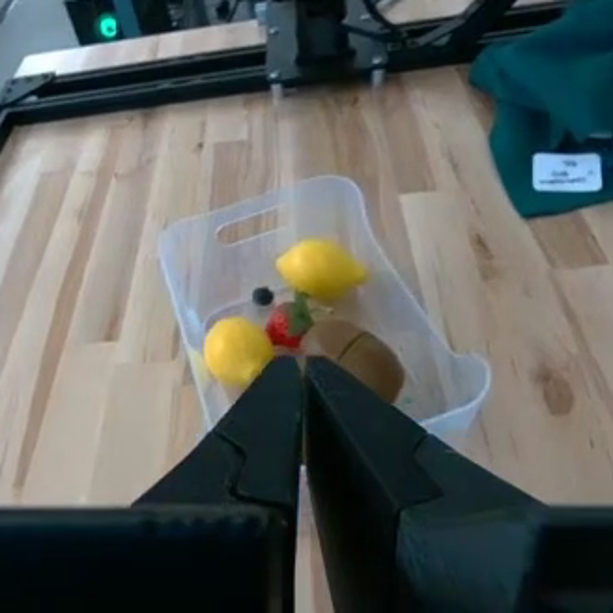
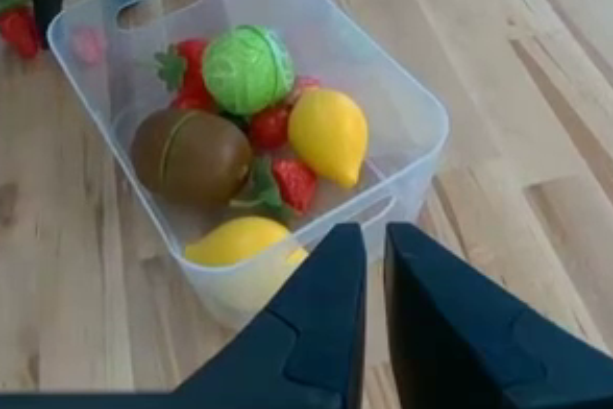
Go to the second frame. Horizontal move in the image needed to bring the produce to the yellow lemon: right.
